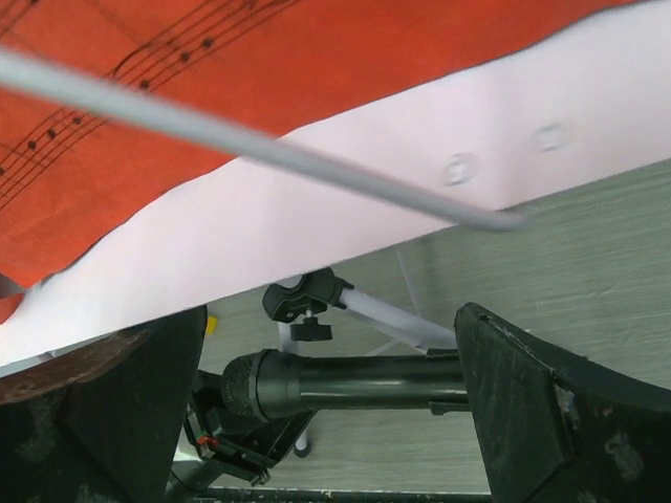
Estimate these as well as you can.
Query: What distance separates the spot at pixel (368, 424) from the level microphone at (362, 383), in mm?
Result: around 265 millimetres
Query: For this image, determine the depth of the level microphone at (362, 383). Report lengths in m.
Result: around 0.284 metres
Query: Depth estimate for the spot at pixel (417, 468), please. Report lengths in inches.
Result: around 18.9 inches
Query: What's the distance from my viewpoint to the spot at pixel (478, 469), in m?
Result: around 0.452 metres
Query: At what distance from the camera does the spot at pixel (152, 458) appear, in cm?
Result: around 10.7 centimetres
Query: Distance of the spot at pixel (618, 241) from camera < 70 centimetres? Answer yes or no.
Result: yes
